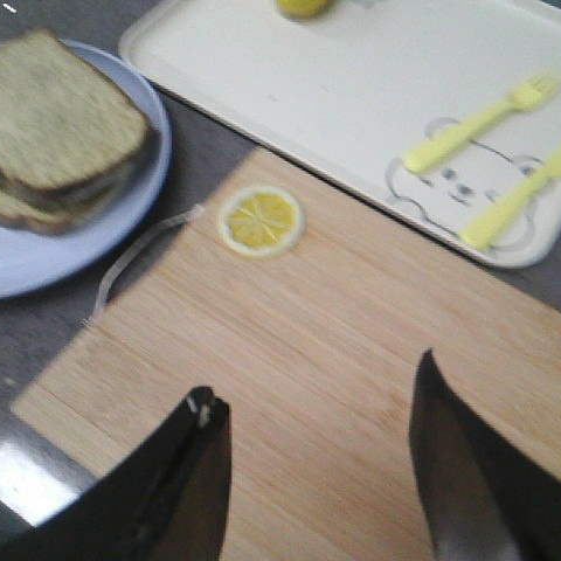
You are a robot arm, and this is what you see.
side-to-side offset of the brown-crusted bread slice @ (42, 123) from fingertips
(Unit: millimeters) 176 left
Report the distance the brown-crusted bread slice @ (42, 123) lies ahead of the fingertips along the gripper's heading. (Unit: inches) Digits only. 11.3
